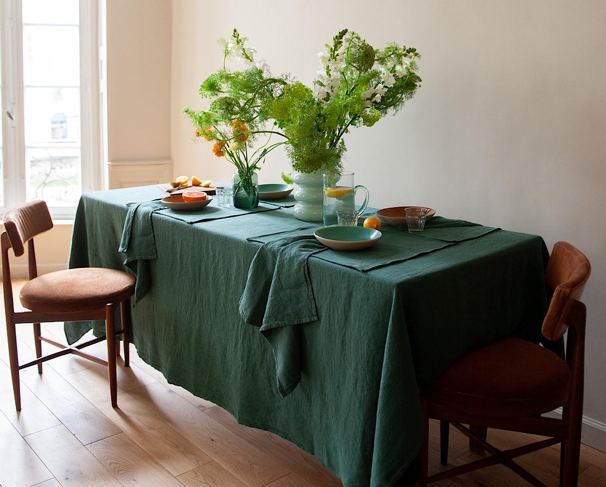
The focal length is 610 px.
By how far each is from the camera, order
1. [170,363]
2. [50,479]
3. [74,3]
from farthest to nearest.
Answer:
1. [74,3]
2. [170,363]
3. [50,479]

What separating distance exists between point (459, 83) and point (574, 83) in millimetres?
490

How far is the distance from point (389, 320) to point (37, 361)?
175 cm

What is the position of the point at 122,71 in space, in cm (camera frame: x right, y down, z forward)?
(-128, -122, 429)

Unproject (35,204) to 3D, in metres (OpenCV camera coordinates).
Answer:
(-1.19, -0.17, 2.69)

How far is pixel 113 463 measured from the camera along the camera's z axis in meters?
2.21

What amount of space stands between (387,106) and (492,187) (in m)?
0.61

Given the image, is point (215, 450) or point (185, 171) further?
point (185, 171)

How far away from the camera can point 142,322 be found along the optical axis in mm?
2717

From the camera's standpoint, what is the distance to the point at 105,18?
165 inches

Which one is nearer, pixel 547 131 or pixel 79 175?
pixel 547 131

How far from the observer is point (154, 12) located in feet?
14.1

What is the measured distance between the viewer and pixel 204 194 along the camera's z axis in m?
2.59

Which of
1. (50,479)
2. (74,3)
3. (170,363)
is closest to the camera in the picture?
(50,479)

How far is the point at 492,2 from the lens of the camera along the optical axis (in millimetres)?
2406

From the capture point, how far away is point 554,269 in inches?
75.6

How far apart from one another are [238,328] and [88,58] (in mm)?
3064

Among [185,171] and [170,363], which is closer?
[170,363]

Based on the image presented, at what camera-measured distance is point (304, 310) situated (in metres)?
1.83

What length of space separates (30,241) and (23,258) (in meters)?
1.85

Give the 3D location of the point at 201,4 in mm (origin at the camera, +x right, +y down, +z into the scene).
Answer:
(-676, -1591, 4035)

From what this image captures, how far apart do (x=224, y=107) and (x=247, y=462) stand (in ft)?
4.34

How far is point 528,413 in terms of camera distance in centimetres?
167
